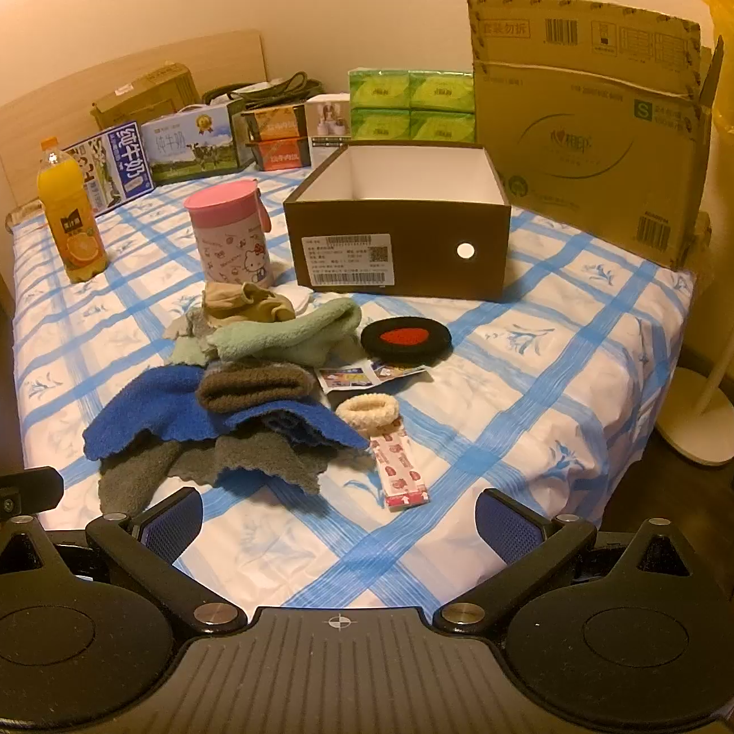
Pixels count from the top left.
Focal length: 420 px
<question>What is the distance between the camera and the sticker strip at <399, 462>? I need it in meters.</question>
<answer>About 0.316 m.</answer>
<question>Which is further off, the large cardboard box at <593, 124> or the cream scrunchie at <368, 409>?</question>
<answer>That would be the large cardboard box.</answer>
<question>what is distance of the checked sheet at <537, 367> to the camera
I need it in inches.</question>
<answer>It's 14.7 in away.</answer>
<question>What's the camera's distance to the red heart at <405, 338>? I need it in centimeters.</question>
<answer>Depth: 41.1 cm.</answer>
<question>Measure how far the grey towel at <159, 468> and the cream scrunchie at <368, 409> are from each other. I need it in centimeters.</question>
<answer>Estimated: 18.1 cm.</answer>
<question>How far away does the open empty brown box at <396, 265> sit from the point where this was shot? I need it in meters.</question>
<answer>It's about 0.455 m away.</answer>
